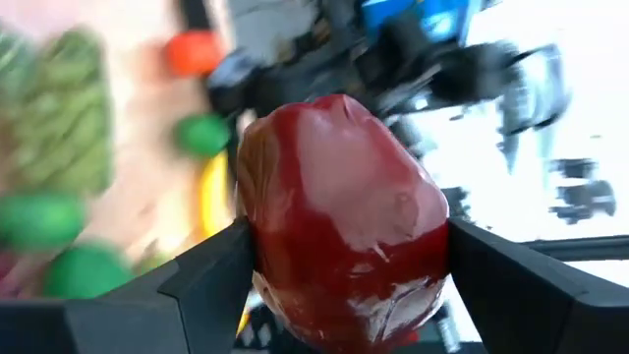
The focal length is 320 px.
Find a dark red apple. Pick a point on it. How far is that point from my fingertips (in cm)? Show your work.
Where the fingertips would meet: pixel (346, 235), depth: about 11.0 cm
Dark red apple: pixel (339, 216), depth: about 8.3 cm
Forward = object depth - fingertip depth = 8.3 - 11.0 = -2.7 cm
Right of the fingertips: about -0.4 cm
Down from the fingertips: about -0.9 cm
Distance = sqrt(forward^2 + right^2 + down^2) = sqrt((-2.7)^2 + (-0.4)^2 + (-0.9)^2) = 2.9 cm
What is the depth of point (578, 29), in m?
3.021
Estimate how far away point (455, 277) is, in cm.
9.5
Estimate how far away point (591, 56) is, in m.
3.010
